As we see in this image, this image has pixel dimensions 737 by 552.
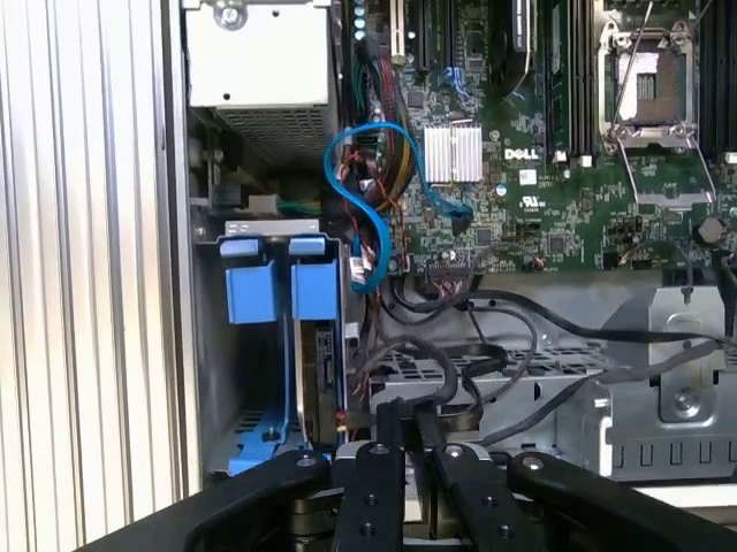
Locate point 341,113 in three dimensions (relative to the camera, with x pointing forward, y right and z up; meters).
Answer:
(0.292, -0.017, 0.109)

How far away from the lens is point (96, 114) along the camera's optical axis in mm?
357

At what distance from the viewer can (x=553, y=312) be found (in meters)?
0.374

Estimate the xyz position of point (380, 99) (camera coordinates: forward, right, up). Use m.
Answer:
(0.283, 0.008, 0.114)

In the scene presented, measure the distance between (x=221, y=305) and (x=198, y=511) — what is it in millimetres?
184

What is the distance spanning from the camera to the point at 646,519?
77 mm

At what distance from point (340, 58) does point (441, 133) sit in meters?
0.099

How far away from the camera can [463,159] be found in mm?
345

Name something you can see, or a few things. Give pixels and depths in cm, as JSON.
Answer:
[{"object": "heatsink", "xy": [454, 154], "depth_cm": 34.3}, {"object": "motherboard", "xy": [554, 219], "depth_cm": 35.8}]

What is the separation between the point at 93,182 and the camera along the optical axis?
358mm

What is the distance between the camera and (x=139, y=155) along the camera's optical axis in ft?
1.182

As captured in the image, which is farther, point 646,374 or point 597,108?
point 597,108

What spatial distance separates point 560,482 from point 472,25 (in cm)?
35.2

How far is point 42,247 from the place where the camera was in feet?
1.173

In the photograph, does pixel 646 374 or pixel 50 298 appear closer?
pixel 646 374

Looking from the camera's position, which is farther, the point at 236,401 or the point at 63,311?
the point at 63,311

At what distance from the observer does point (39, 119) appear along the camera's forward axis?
1.162 ft

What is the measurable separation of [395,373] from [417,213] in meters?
0.127
